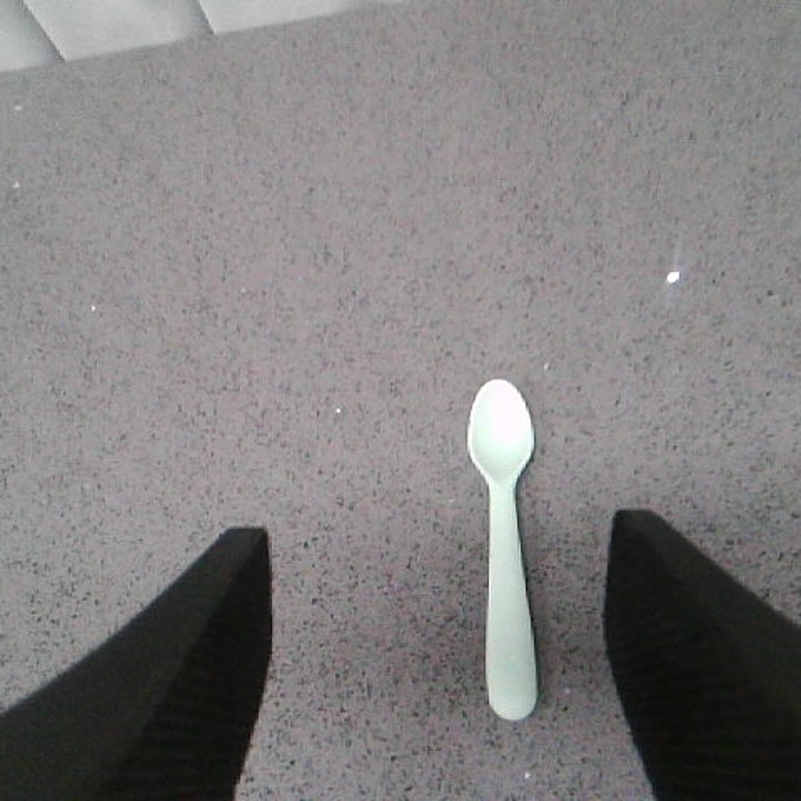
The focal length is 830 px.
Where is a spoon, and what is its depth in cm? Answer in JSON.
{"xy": [499, 424], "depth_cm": 41.5}
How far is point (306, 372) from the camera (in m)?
0.464
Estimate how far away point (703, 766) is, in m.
0.087
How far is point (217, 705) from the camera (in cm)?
9.3
